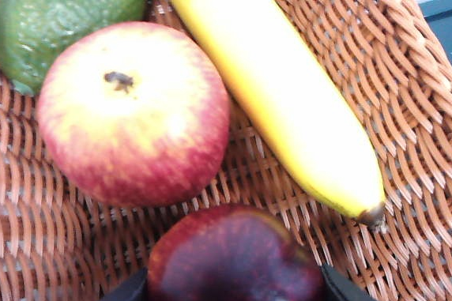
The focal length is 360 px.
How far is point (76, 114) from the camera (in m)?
0.120
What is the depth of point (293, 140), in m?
0.148
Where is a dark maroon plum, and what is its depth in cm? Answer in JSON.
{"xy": [236, 291], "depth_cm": 9.9}
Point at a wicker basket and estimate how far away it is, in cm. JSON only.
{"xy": [58, 248], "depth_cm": 15.6}
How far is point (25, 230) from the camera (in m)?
0.144
